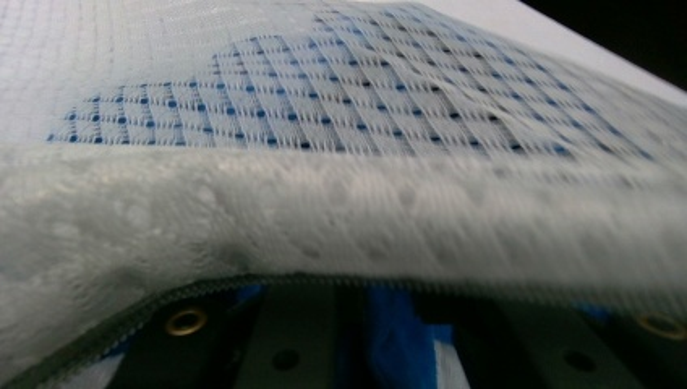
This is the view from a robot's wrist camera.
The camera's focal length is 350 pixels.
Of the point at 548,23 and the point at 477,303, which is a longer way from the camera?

As for the point at 548,23 and the point at 477,303, the farther away is the point at 548,23.

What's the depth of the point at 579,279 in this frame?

The camera sees the point at 579,279 at a depth of 2.8 inches.

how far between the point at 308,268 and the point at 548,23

The 3D distance between the point at 308,268 and the point at 548,23 comes to 11.4 inches.

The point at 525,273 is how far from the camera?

Relative to the camera, the point at 525,273 sits at a depth of 2.7 inches.

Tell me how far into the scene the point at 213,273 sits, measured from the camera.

The distance from the camera to the point at 213,273 is 2.9 inches.

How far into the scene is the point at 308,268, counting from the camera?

The point at 308,268 is at a depth of 2.9 inches.

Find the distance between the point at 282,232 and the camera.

The point at 282,232 has a depth from the camera of 2.9 inches.

